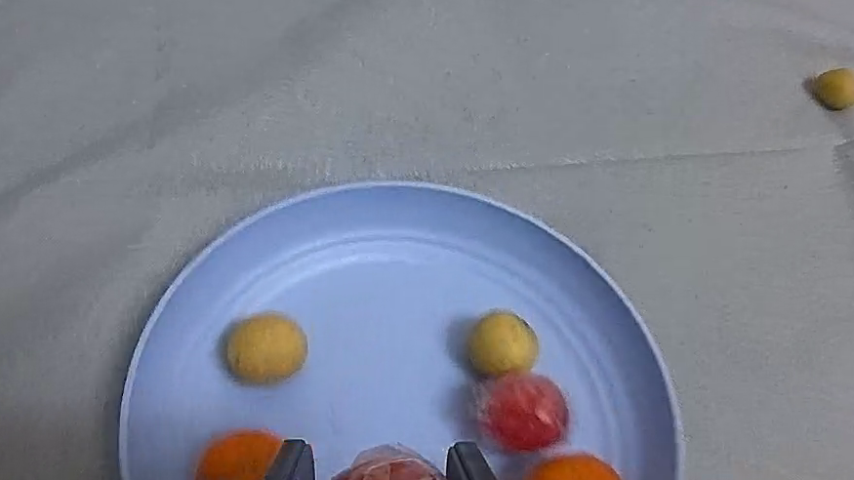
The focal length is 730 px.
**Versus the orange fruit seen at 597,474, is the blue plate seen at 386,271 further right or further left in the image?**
left

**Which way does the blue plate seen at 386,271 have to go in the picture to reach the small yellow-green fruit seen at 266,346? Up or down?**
down

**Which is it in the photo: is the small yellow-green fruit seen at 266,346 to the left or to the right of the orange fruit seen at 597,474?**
left

